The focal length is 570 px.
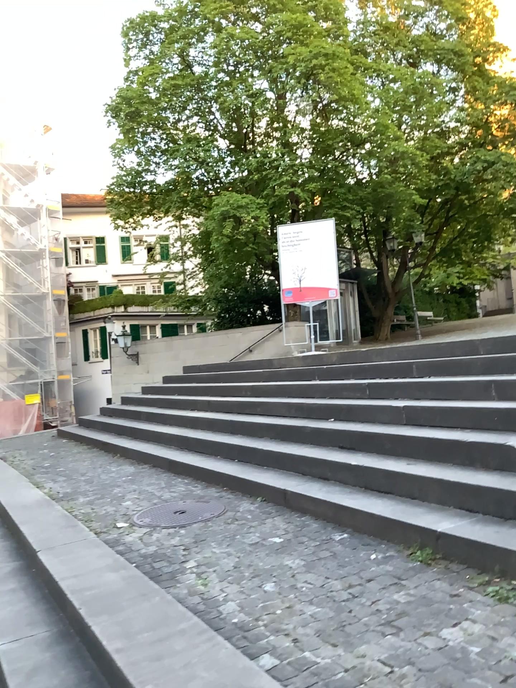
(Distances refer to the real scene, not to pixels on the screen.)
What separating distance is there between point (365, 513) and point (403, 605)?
92 centimetres

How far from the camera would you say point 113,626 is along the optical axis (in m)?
2.24

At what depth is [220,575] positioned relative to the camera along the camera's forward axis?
8.82ft

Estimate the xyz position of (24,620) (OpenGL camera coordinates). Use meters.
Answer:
(-1.10, -1.34, -2.70)

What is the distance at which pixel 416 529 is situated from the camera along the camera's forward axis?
9.27ft

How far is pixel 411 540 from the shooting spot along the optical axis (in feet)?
9.32

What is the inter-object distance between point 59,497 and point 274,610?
2.80m

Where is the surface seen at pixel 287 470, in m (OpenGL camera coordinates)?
(0.23, -1.00, -4.29)

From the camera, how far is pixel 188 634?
2.11 metres

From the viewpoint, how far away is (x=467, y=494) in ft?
9.70

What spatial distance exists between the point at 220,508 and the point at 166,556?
91cm

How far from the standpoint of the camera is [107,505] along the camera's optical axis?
165 inches

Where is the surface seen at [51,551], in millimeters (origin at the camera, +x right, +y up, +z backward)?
(-1195, -1245, -3324)

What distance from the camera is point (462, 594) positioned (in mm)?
2270

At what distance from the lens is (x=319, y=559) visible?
2799mm
